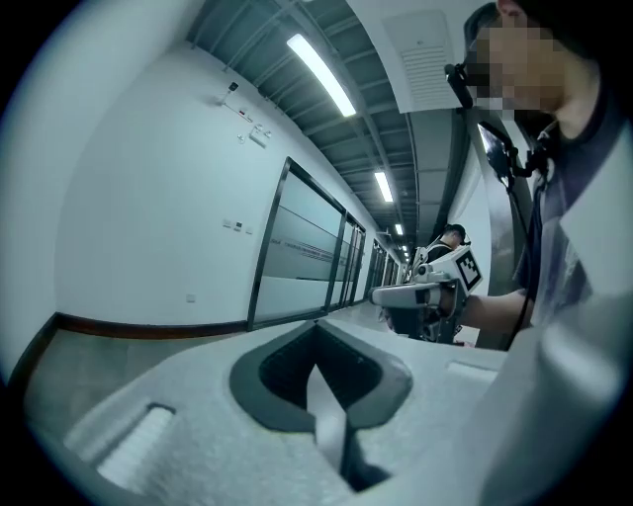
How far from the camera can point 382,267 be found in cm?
427.3

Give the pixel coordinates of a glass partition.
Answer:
(308, 268)

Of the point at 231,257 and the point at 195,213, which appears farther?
the point at 231,257

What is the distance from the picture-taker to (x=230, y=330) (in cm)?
151.6

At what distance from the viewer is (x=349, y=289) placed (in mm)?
4062

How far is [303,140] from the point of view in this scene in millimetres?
2161

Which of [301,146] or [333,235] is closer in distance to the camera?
[301,146]

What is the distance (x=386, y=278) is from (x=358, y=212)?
205.3 centimetres

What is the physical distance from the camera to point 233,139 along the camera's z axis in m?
1.319

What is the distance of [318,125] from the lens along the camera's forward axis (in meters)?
1.957

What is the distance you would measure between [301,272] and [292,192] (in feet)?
4.348

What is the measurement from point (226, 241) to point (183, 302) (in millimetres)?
769

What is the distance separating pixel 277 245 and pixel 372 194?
9.618 feet

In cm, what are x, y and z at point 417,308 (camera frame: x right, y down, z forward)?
(14.2, 8.6, 18.0)

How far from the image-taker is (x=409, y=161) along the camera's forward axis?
7.264 feet

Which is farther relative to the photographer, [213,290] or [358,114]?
[358,114]

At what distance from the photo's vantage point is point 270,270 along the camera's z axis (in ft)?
6.558

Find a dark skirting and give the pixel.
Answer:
(149, 330)

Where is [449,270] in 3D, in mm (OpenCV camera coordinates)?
(191, 32, 174)
